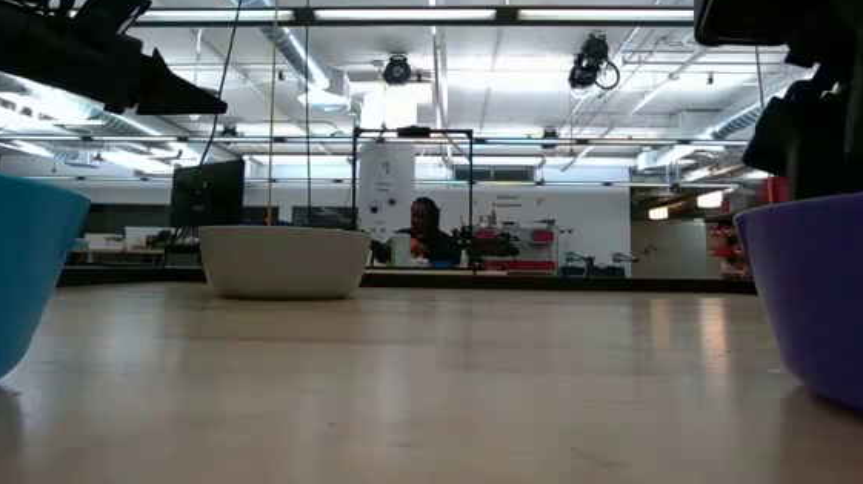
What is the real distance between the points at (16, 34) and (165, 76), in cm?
10.7
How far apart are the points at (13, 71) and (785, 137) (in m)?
0.548
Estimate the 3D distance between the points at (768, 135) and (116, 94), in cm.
43.3
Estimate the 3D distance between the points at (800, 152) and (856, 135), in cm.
6.1
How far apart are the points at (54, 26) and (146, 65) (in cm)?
7.9
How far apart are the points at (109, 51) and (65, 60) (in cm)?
7.5
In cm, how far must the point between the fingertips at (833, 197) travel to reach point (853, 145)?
2.6
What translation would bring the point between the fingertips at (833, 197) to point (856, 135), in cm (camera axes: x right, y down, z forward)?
-0.7, -2.0, -1.8
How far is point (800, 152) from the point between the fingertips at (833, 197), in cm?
4.6
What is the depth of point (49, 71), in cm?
41.5
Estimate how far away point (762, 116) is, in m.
0.268
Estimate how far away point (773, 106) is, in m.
0.243
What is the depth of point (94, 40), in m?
0.421
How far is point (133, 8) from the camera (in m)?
0.433
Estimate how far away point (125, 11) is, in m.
0.431
